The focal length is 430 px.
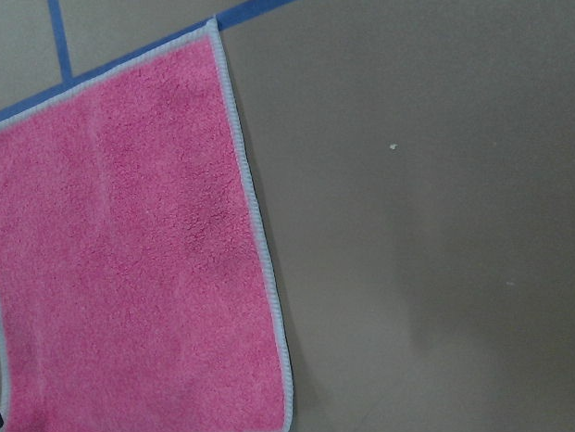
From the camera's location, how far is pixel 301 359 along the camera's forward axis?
238mm

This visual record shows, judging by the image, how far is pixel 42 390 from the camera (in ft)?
1.049

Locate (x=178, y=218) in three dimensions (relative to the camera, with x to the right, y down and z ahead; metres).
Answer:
(-0.067, 0.001, 0.262)

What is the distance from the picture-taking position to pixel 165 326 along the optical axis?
270 mm

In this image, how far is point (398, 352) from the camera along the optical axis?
0.216 m

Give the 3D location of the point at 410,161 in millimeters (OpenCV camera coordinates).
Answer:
(60, -26, 208)

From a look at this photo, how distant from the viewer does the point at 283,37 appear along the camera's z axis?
230 millimetres

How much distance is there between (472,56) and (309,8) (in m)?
0.086

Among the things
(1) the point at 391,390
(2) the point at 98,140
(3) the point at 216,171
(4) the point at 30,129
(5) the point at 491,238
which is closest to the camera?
(5) the point at 491,238

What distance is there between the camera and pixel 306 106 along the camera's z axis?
0.228 metres

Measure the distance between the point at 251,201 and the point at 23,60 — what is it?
0.216 m

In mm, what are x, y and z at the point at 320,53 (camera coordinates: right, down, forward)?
(17, -85, 223)

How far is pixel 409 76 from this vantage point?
0.206 meters

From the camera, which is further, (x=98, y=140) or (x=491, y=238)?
(x=98, y=140)

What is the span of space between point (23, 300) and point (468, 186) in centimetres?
32.1

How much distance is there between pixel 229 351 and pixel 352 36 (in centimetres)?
18.7

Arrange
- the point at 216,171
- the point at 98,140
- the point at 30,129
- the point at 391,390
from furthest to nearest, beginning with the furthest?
the point at 30,129
the point at 98,140
the point at 216,171
the point at 391,390

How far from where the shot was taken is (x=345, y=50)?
217mm

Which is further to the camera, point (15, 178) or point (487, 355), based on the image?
point (15, 178)

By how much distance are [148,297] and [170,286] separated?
20 mm

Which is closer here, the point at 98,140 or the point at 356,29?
the point at 356,29

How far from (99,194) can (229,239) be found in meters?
0.105

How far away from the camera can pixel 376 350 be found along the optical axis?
221mm
